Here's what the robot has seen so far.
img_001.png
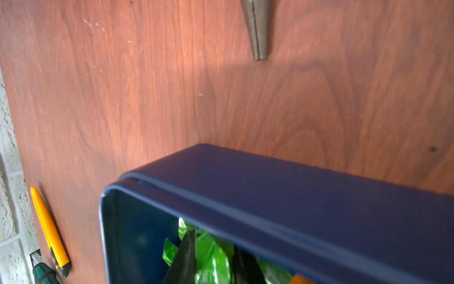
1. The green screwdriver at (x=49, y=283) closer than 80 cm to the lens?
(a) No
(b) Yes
(b)
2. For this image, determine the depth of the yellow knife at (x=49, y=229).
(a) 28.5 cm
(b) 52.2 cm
(a)
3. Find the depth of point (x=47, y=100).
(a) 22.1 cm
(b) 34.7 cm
(a)
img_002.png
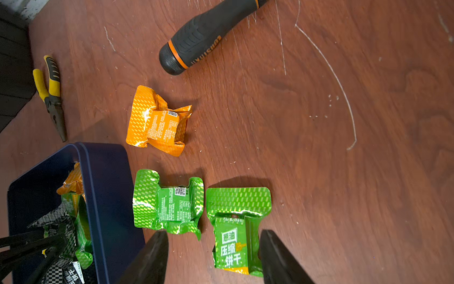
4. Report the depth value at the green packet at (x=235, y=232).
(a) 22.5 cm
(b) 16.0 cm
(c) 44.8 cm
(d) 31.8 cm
(b)
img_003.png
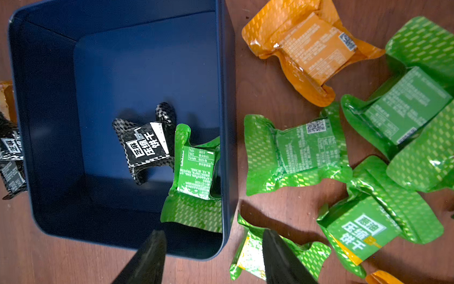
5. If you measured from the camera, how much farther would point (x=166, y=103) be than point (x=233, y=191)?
3.2 cm.
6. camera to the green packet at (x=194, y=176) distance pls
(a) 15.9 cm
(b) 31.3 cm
(a)
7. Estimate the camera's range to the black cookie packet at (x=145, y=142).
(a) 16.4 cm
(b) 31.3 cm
(a)
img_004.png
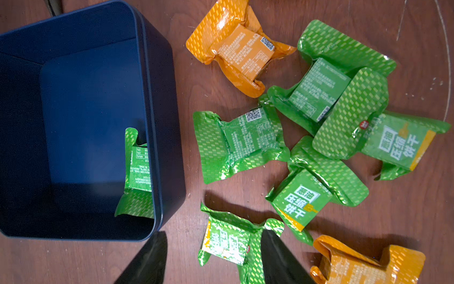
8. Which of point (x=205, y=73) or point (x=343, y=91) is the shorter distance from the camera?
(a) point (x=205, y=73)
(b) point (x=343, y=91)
(b)
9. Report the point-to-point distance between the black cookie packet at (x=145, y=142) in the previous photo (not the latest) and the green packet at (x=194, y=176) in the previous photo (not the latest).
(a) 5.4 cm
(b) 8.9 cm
(a)
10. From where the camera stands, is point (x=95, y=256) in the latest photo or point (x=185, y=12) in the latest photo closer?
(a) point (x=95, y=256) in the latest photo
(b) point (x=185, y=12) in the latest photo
(b)
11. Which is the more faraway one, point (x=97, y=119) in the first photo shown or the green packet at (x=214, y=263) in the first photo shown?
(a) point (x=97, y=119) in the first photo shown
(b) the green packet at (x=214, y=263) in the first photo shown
(a)
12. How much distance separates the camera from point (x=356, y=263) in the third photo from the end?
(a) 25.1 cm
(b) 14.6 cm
(b)
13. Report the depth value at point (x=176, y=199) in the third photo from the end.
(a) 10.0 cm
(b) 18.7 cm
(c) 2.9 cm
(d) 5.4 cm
(b)
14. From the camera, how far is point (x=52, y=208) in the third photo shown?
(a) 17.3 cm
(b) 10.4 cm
(a)
